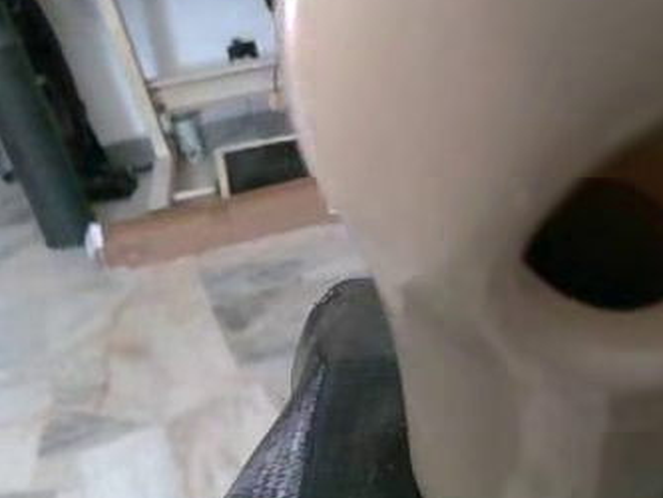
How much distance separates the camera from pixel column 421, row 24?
1.9 inches

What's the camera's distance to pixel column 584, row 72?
1.8 inches

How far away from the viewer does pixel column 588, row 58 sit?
1.8 inches

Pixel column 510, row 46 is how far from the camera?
1.8 inches

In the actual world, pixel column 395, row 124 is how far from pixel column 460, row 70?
0.2 inches

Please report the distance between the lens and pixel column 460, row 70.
1.9 inches

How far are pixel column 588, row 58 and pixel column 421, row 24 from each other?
0.4 inches

